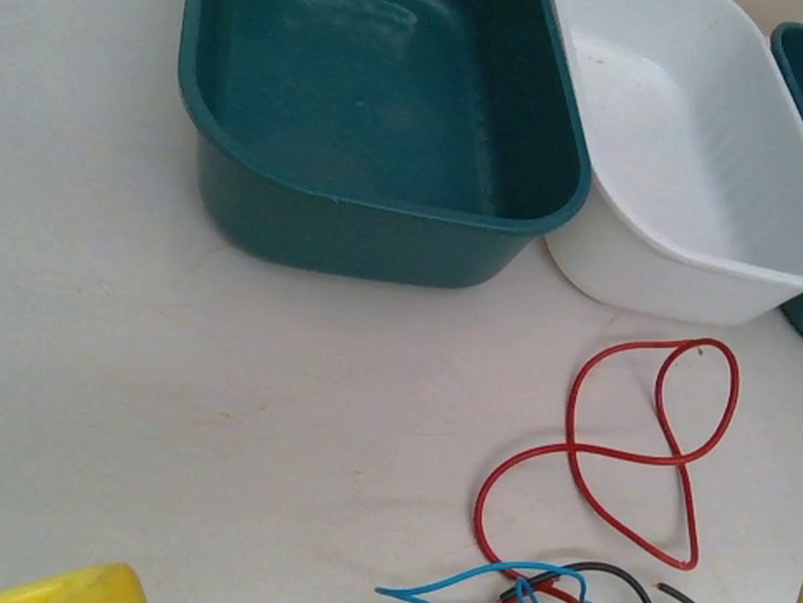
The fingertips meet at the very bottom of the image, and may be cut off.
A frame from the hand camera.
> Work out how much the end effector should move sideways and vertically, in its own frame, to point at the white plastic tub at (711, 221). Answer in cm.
15 right, 3 down
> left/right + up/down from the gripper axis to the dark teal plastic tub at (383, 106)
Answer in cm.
4 left, 4 up
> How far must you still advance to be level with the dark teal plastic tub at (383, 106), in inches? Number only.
12
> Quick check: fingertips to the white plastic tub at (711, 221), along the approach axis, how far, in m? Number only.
0.33
